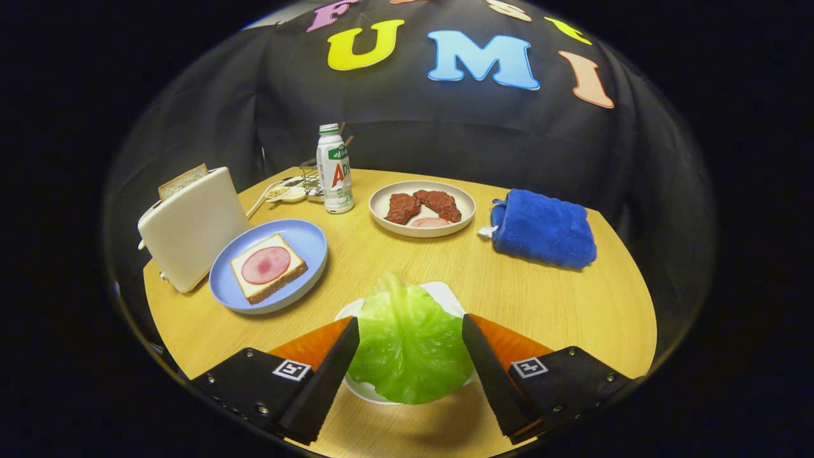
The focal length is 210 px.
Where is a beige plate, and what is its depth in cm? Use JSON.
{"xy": [408, 186], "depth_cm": 42.8}
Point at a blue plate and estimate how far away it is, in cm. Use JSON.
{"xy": [303, 236], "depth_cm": 30.5}
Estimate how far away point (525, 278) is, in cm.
24.0
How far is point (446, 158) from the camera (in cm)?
59.2
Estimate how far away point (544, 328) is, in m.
0.170
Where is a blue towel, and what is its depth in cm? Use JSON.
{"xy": [544, 234], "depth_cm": 25.3}
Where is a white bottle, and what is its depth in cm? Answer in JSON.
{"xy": [332, 151], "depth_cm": 31.6}
